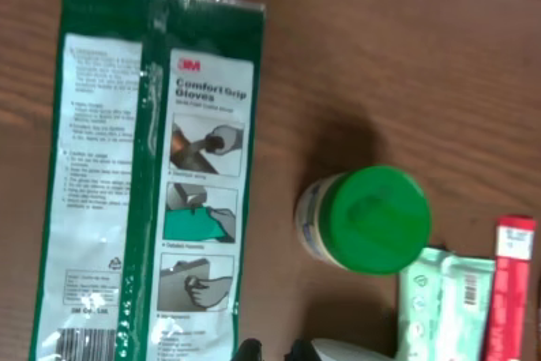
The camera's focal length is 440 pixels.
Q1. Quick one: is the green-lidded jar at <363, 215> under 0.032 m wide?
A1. No.

